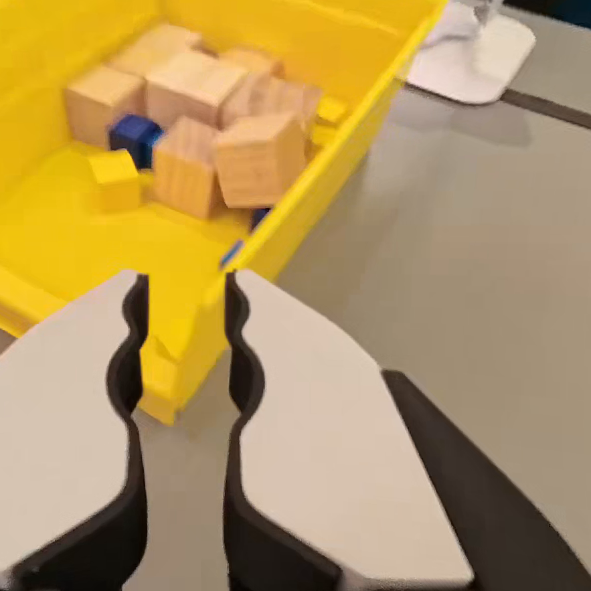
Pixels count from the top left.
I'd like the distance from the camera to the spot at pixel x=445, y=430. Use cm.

8.8 centimeters.

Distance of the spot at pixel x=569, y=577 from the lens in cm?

6.9 centimeters.

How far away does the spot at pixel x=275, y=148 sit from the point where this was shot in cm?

29.7 centimeters.

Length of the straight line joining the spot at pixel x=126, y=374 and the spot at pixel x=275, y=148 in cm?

22.4 centimeters.

